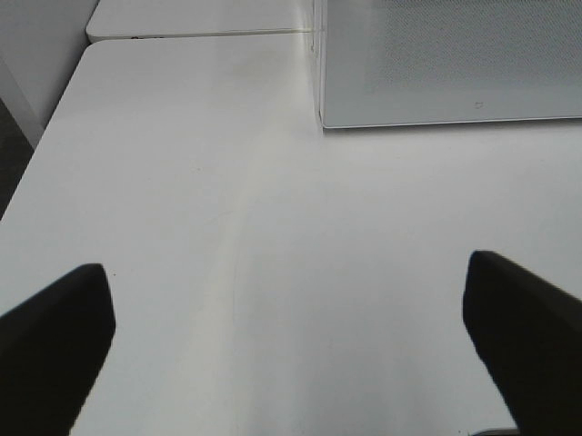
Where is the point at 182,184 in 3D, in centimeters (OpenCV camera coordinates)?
(-11.9, -1.5, 49.8)

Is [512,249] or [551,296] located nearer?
[551,296]

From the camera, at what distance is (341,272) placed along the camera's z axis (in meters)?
0.416

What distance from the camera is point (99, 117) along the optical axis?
22.94 inches

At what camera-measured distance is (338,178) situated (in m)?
0.495

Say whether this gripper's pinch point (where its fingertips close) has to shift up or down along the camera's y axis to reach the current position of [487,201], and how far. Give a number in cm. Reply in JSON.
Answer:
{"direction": "up", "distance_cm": 2.9}

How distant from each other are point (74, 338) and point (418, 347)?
32.0cm

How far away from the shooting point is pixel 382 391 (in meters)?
0.346

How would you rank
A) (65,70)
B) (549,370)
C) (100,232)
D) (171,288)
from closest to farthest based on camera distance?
1. (549,370)
2. (171,288)
3. (100,232)
4. (65,70)

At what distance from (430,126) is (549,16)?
16.1cm

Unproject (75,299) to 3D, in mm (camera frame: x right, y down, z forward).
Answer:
(-49, 23, 103)

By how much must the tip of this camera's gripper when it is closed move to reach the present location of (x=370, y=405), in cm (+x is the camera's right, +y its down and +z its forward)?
(6.1, 12.4, 21.9)

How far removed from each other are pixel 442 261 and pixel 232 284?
0.196 meters

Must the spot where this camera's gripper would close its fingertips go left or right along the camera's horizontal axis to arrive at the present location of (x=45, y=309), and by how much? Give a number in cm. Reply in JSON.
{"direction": "left", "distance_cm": 5.0}

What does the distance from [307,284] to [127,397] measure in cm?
17.1

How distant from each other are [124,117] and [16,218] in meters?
0.179

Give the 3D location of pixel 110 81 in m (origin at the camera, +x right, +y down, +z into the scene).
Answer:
(-0.251, -0.165, 0.636)

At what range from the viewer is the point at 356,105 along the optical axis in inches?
19.79

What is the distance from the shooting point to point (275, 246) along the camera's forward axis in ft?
1.437

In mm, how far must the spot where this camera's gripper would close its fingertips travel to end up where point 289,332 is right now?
272

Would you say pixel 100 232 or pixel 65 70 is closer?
pixel 100 232

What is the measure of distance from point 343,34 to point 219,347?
0.309m

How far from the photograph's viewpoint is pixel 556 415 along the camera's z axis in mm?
86

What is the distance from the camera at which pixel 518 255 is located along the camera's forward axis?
42.0 centimetres

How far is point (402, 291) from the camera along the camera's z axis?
1.317ft

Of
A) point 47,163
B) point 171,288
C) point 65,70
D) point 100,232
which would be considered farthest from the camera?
point 65,70

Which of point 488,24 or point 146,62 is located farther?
point 146,62
